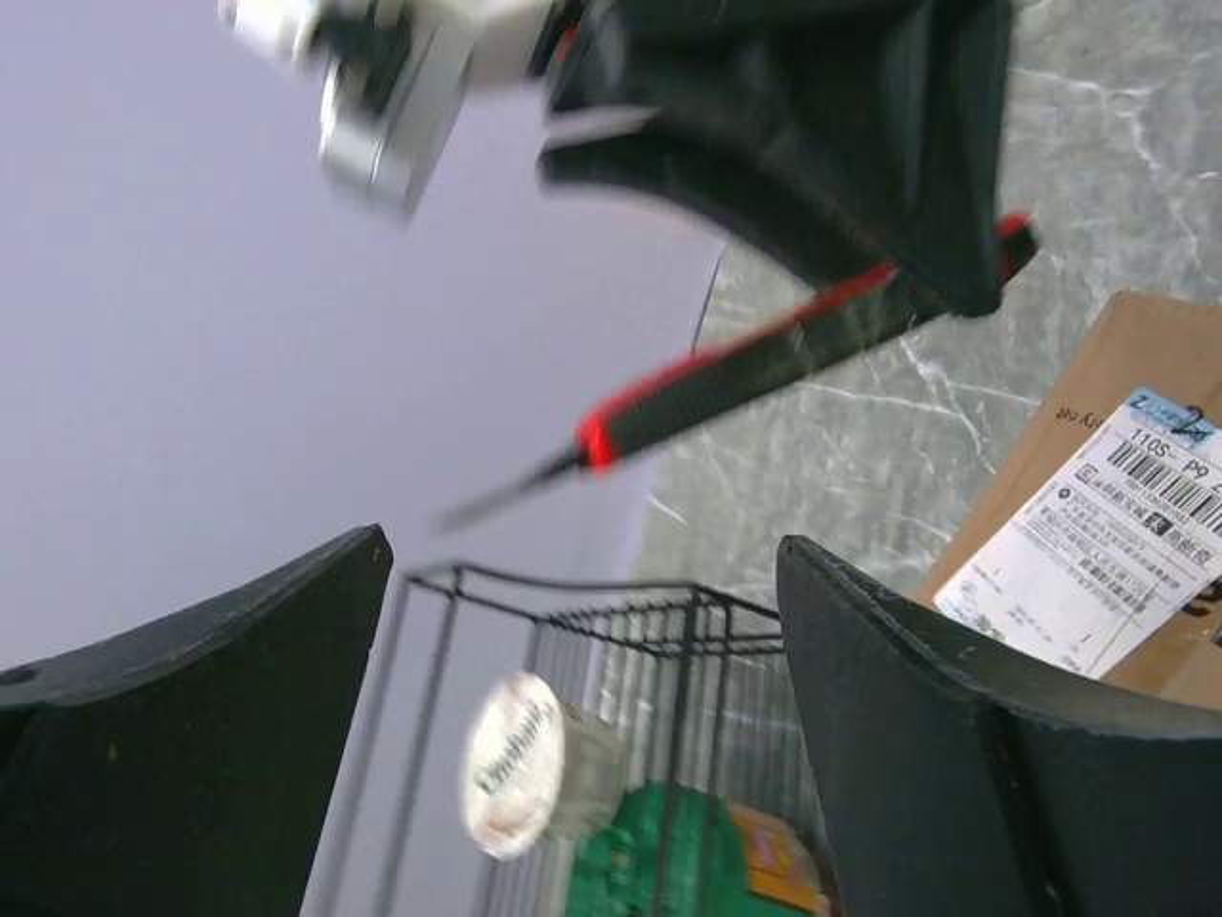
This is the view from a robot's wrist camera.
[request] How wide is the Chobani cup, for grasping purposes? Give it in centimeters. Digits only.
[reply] 9.7
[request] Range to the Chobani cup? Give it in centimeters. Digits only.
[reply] 39.9
